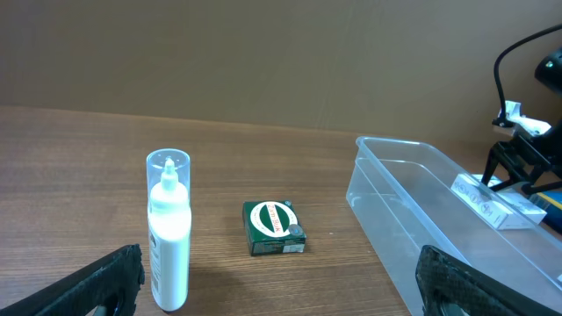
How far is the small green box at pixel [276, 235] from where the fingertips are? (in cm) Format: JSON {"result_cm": 22.7}
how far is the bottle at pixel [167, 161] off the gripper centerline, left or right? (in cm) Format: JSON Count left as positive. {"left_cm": 8.4}
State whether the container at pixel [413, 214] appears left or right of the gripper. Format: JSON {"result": "right"}
